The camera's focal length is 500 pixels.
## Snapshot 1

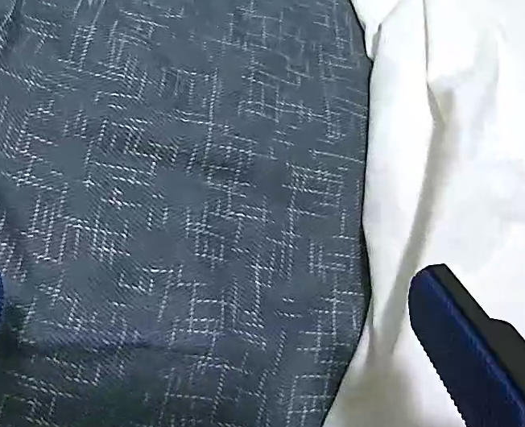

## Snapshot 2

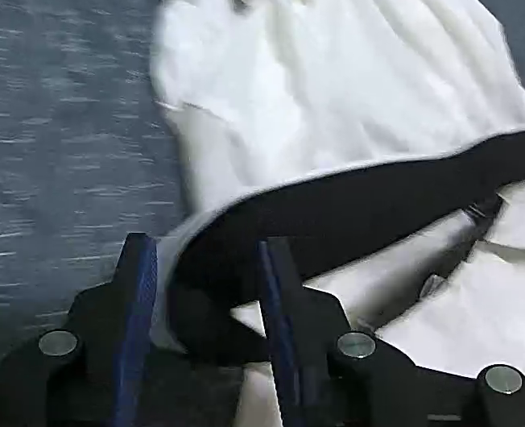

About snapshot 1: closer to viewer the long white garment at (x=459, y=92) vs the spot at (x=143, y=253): the spot at (x=143, y=253)
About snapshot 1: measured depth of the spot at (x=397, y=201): 7.9 in
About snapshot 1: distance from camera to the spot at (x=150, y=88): 7.5 in
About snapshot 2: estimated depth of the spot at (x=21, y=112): 7.1 in
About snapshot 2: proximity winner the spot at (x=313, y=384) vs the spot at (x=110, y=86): the spot at (x=313, y=384)
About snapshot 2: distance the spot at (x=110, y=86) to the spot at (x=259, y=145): 2.8 in
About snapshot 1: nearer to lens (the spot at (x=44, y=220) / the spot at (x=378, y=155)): the spot at (x=44, y=220)
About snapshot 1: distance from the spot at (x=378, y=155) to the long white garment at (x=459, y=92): 2.4 in
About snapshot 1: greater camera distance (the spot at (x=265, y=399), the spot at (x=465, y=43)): the spot at (x=465, y=43)
